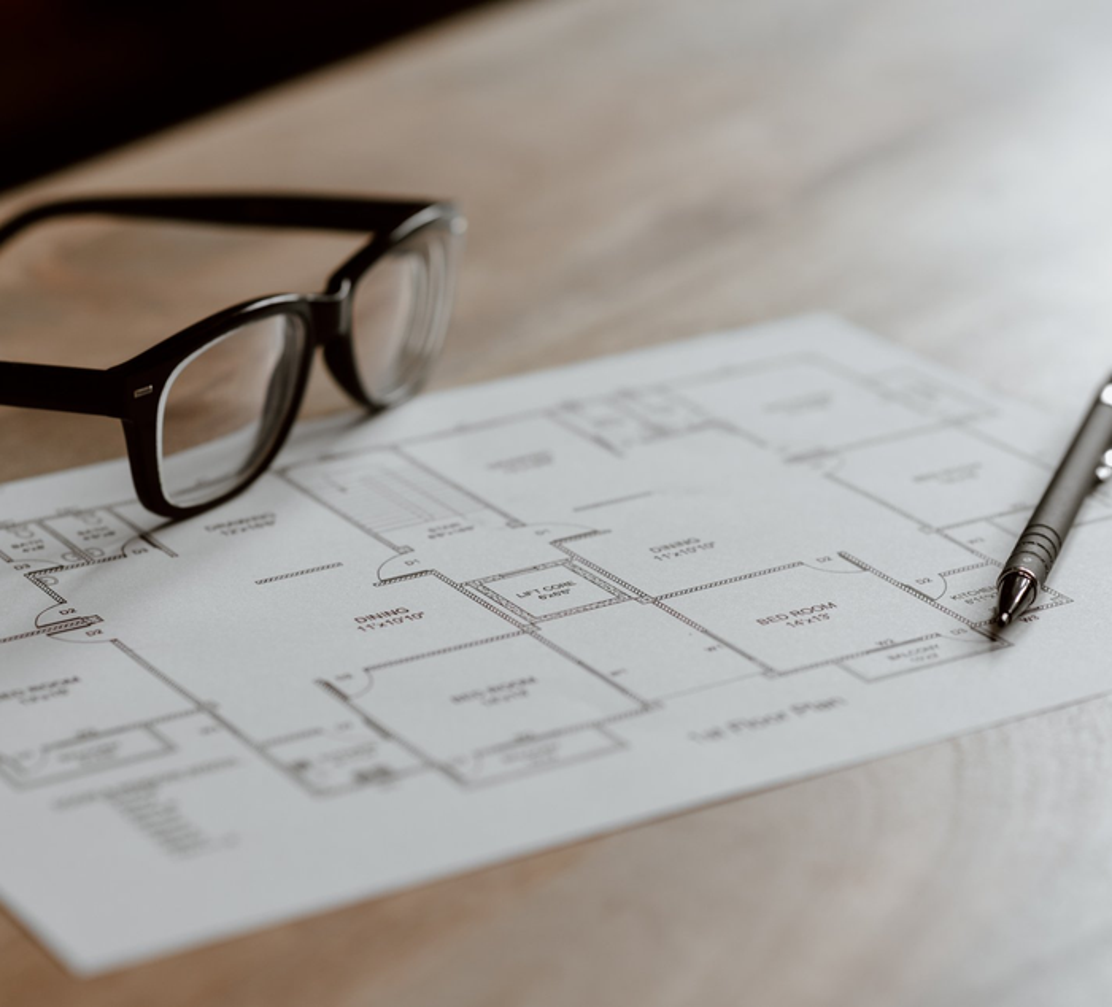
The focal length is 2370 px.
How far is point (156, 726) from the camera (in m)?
0.406
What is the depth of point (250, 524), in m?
0.472
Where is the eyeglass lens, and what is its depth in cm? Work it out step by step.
Pixel: (402, 315)
Edge pixels: (374, 402), (429, 227)
Span in the image = √((429 − 374)² + (402 − 227)²) = 183 px
Actual span ≈ 4.2 cm
Distance from the camera = focal length × actual span / span in the image = 2370 × 4.2 / 183 = 54.4 cm
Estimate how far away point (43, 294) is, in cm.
58.4
